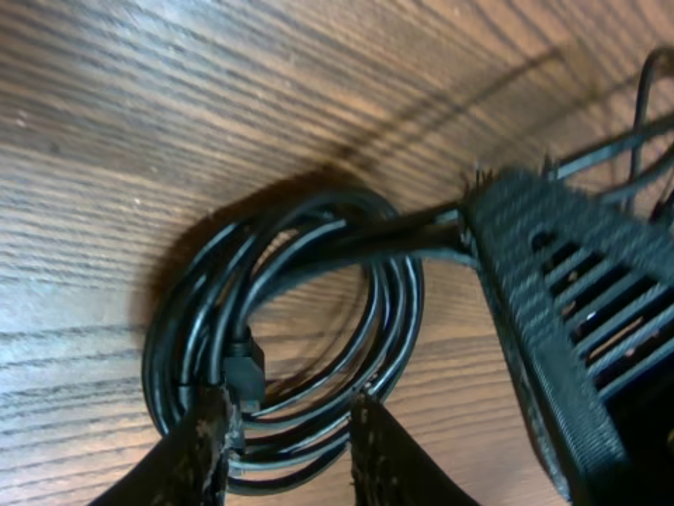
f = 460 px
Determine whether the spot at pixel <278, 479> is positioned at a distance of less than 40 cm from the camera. yes
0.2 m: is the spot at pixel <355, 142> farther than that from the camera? no
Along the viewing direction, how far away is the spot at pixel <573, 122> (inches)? About 8.4 in from the camera.
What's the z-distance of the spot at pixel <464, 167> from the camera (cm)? Depth: 18.8 cm.
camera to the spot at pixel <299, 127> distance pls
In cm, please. That's 14.1 cm.
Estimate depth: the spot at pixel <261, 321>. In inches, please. I'd estimate 6.5 in.
